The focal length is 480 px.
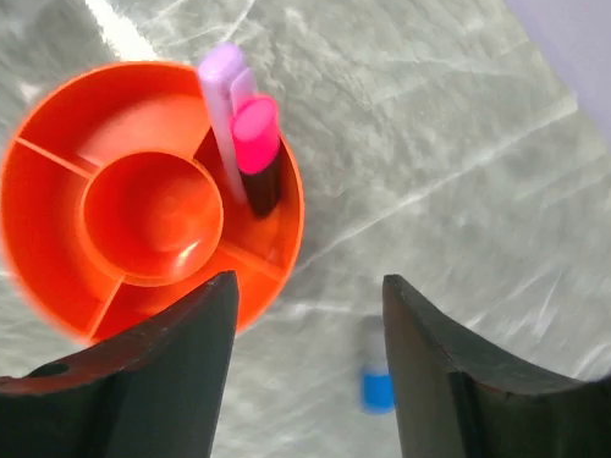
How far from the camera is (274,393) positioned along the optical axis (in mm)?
370

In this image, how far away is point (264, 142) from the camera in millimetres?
224

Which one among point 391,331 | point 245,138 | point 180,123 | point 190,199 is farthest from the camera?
point 190,199

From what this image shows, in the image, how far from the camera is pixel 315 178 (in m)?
0.35

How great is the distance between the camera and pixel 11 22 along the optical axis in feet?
1.00

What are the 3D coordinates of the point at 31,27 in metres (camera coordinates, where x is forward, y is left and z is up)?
(0.307, 0.173, 0.128)

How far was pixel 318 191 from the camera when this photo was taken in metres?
0.35

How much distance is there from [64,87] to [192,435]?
0.623 ft

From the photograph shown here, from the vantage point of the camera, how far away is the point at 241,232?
27.1 centimetres

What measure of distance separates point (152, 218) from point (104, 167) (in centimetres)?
8.4

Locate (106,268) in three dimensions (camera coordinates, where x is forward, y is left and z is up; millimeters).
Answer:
(220, 90, -18)

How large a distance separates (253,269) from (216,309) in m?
0.14

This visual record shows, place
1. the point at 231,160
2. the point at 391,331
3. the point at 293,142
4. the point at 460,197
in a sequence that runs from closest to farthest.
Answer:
the point at 391,331, the point at 231,160, the point at 293,142, the point at 460,197

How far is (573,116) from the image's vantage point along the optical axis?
37.1cm

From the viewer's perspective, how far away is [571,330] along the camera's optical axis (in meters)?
0.40

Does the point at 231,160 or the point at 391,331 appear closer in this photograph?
the point at 391,331

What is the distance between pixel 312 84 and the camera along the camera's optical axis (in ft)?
1.11

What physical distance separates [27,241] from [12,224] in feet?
0.05

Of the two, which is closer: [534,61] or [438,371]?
[438,371]

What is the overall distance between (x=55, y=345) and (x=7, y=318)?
0.04 metres

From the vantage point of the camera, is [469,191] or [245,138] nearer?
[245,138]

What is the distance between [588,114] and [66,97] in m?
0.37

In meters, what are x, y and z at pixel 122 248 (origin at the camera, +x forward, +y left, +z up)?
(0.253, 0.095, -0.010)
